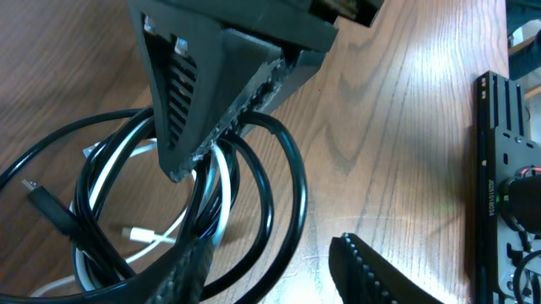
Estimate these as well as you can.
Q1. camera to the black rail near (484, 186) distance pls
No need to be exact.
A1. Approximately 33 centimetres.

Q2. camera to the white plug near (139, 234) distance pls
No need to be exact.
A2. Approximately 24 centimetres.

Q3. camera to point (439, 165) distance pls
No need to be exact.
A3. Approximately 34 centimetres.

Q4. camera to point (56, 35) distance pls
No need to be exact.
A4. Approximately 28 centimetres.

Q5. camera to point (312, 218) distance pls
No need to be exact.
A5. Approximately 28 centimetres.

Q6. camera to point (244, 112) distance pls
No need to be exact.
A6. Approximately 11 centimetres.

